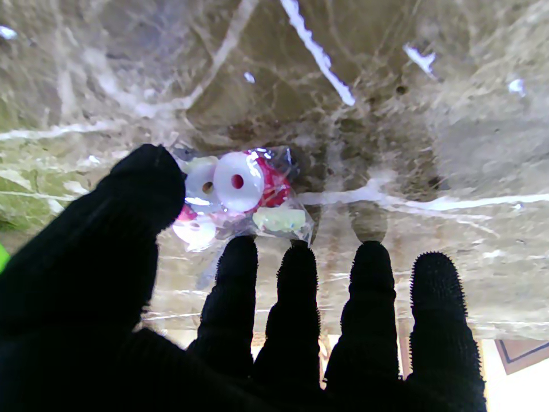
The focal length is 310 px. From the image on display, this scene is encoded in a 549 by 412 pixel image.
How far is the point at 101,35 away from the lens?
86mm

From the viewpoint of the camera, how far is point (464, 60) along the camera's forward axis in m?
0.082

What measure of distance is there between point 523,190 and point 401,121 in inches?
2.42

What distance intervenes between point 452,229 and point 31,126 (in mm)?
183

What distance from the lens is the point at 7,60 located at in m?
0.093

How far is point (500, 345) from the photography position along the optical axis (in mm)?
321

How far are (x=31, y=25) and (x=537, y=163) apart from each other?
0.533 feet

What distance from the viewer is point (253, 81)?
94 millimetres

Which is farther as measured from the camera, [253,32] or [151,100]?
[151,100]

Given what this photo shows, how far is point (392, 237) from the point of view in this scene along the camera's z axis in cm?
15.9

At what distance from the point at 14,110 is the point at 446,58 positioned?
0.465 ft

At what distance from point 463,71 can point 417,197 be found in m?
0.057

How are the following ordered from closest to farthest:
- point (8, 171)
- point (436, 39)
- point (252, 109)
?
point (436, 39) → point (252, 109) → point (8, 171)

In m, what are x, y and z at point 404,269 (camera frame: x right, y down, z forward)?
(0.077, 0.038, 0.187)

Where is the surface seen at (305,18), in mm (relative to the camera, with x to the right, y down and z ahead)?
(8, -46, 77)

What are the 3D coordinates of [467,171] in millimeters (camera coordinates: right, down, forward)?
(70, -12, 115)

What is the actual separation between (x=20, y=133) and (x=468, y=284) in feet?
0.803

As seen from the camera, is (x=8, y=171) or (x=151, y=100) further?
(x=8, y=171)

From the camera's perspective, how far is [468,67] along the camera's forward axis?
0.275 feet

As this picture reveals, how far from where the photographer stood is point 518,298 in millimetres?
205

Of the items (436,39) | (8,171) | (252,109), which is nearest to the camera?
(436,39)

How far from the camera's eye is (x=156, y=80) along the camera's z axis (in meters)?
0.096

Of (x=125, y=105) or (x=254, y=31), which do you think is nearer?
(x=254, y=31)
